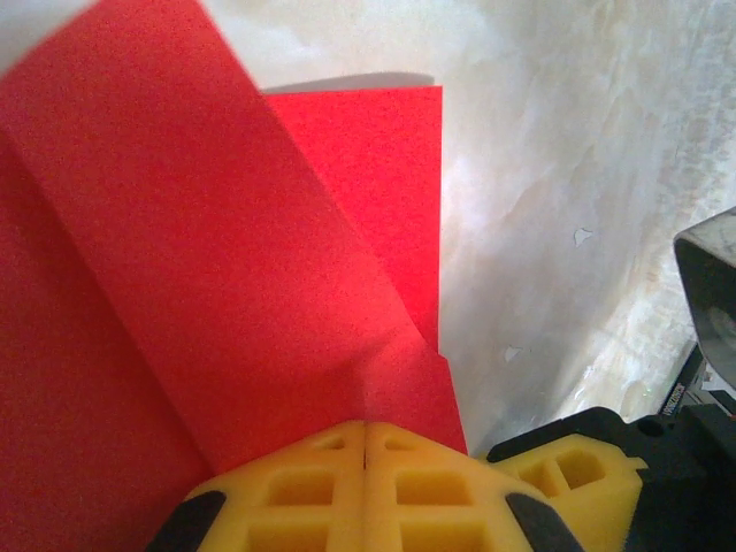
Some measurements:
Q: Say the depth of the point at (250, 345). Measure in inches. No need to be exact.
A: 3
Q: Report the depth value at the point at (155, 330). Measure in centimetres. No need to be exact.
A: 6
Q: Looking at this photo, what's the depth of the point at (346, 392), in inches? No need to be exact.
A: 3
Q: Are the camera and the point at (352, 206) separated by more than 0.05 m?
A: Yes.
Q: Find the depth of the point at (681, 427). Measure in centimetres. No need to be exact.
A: 12
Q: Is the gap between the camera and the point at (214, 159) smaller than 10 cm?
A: Yes.
